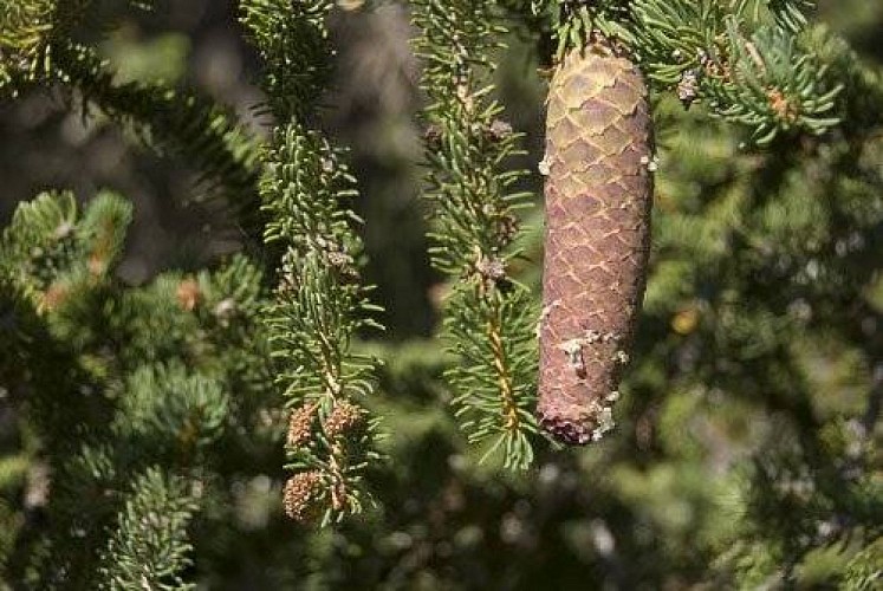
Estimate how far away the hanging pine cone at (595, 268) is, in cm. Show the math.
Edge pixels: (597, 42), (590, 440)
True span ≈ 10.5 cm
Span in pixels = √((597 − 590)² + (440 − 42)²) = 398 px
Focal length ≈ 5990 px
Depth = focal length × true span ÷ span in pixels = 5990 × 10.5 ÷ 398 = 158.0 cm
